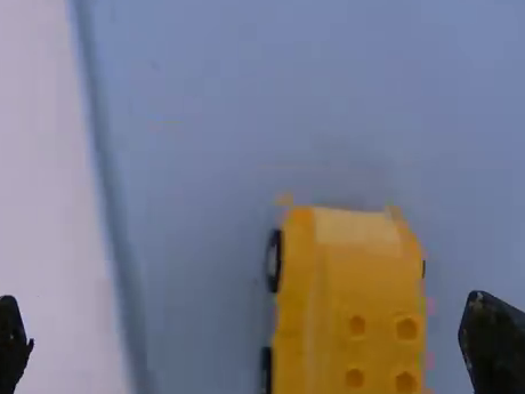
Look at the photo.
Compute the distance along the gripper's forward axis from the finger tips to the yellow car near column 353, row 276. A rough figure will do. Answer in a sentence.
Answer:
I'd say 40 mm.
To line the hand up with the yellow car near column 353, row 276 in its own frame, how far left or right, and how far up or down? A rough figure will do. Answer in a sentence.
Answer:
Shift 35 mm to the right and 23 mm down.
